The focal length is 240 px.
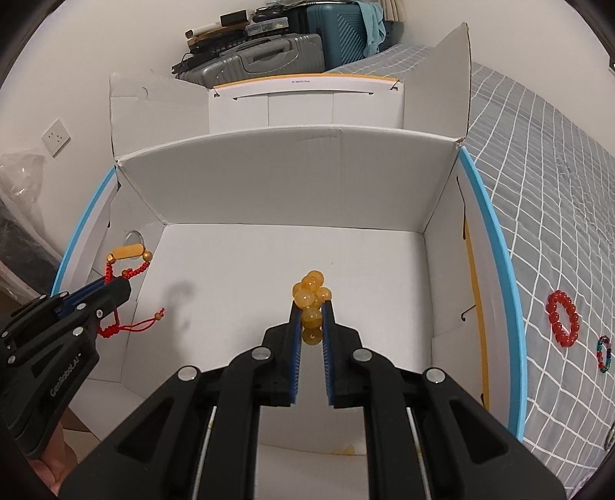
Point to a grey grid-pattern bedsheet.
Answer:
(538, 192)

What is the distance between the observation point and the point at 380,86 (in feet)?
1.010

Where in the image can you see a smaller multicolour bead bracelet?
[604, 354]

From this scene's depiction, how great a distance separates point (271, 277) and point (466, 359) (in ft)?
0.606

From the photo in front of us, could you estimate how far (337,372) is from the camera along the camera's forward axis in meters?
0.069

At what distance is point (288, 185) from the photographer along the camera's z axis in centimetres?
20.4

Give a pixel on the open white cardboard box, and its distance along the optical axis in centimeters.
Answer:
(292,185), 20.4 centimeters

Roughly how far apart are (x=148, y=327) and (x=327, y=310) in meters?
0.221

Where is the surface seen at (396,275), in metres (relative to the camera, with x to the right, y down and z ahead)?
(0.080, 0.025, 0.218)

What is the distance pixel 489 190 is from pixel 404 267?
218 millimetres

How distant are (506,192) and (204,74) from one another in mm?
678

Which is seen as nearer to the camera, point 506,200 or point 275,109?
point 506,200

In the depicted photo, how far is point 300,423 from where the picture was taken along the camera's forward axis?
0.517 ft

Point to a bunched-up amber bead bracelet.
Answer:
(311, 294)

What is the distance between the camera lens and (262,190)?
0.699 feet

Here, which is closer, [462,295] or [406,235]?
[462,295]

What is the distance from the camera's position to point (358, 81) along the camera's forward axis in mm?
308

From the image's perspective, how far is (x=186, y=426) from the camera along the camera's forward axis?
0.042m

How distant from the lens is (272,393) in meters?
0.061

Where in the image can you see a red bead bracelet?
(563, 319)

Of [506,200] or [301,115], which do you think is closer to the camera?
[506,200]

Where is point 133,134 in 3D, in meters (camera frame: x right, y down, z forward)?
(-0.214, -0.137, 0.194)
